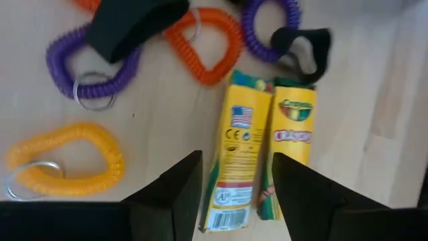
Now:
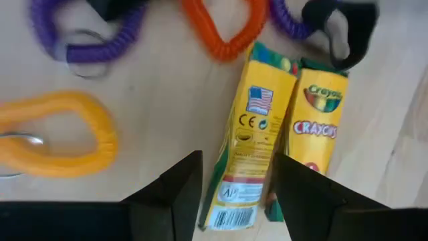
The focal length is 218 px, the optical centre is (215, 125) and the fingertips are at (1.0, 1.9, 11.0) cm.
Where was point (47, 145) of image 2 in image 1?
[63, 171]
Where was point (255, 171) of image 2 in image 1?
[244, 177]
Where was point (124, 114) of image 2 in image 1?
[127, 137]
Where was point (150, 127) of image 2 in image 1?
[151, 147]
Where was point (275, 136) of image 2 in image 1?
[258, 145]
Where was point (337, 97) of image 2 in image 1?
[308, 107]
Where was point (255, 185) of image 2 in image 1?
[246, 189]
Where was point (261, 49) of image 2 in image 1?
[238, 74]
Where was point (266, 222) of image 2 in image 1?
[259, 221]
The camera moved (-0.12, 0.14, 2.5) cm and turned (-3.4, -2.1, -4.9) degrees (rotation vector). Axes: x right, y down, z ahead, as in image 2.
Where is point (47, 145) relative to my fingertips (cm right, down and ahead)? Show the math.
In image 1: (63, 171)
Lens distortion: small
With the camera's turn undone = (63, 171) rotated by (3.4, 2.1, 4.9) degrees = (73, 144)
Disparity in x = 73 - 47 = 26 px
Pixels from centre = 73 - 215 = -142 px
Depth = (focal length * move right - pixels from centre * move ahead) / disparity = (218 * (-0.12) - (-142) * 2.5) / 26 = (-26.16 - (-355)) / 26 = 328.84 / 26 = 12.6 cm
Right of the camera ≈ -9.9 cm
Down from the camera ≈ 1.2 cm
Offset = (right, down, depth) - fingertips = (-9.9, 1.2, 12.6) - (1.0, 1.9, 11.0) = (-10.9, -0.7, 1.6) cm
Between the fingers? no
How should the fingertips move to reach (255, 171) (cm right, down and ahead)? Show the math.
In image 1: (244, 177)
Lens distortion: small
With the camera's turn undone = (244, 177) rotated by (3.4, 2.1, 4.9) degrees = (248, 166)
Disparity in x = 248 - 255 = -7 px, too small to triangulate
Depth ≈ 13.9 cm
Right of the camera = (x - centre x) * depth / focal length = (255 - 215) * 13.9 / 218 = 2.6 cm
Down from the camera = (y - centre y) * depth / focal length = (171 - 125) * 13.9 / 218 = 2.9 cm
Offset = (right, down, depth) - fingertips = (2.6, 2.9, 13.9) - (1.0, 1.9, 11.0) = (1.6, 1.0, 2.9) cm
Between the fingers? no
